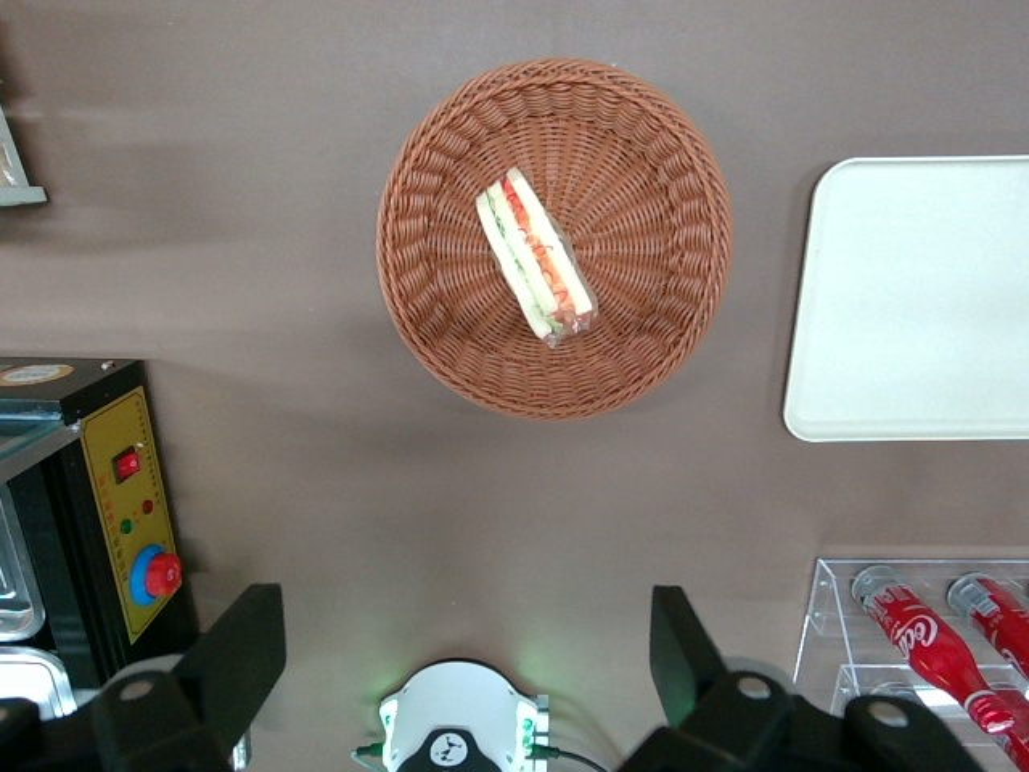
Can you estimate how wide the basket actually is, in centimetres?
About 29.1 centimetres.
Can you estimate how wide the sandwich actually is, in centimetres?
About 5.5 centimetres.
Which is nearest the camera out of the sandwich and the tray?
Closer: the sandwich
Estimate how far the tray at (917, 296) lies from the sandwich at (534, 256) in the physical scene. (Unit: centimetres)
Looks like 37.3 centimetres.
